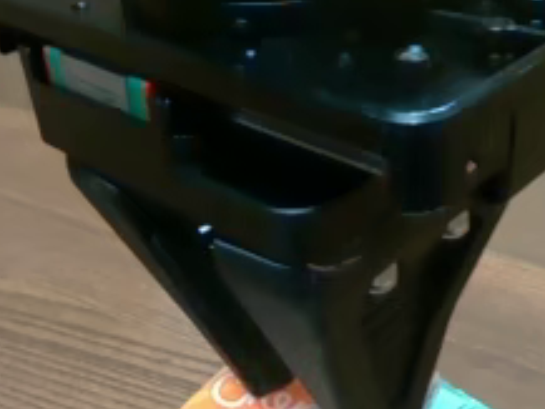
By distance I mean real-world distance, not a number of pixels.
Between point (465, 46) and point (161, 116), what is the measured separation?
0.045m

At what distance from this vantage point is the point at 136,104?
125 millimetres

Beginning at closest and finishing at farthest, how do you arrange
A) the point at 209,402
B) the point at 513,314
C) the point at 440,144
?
the point at 440,144
the point at 209,402
the point at 513,314

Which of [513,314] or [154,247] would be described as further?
[513,314]

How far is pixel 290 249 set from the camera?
0.361ft

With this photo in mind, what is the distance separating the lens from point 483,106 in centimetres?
9.4

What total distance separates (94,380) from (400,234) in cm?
33.7

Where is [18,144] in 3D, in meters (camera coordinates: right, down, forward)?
(-0.220, -0.052, 0.726)

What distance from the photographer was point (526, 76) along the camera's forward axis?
9.9cm

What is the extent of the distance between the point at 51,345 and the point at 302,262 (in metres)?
0.366

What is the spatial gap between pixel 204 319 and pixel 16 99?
0.715m

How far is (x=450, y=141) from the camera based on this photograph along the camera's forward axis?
0.091 meters

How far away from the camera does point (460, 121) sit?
0.091 m

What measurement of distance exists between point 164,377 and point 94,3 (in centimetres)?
32.3

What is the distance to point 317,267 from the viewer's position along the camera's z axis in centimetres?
11.0

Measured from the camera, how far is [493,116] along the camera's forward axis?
96 mm

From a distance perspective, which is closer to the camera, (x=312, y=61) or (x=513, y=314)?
(x=312, y=61)

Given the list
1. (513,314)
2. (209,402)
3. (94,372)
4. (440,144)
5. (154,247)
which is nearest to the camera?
(440,144)

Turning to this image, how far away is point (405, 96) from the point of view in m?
0.095

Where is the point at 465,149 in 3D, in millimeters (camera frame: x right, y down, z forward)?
(22, -6, 94)

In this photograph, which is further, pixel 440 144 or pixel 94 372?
pixel 94 372

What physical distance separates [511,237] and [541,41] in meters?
0.541

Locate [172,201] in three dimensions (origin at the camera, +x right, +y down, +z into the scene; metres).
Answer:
(-0.015, 0.000, 0.128)
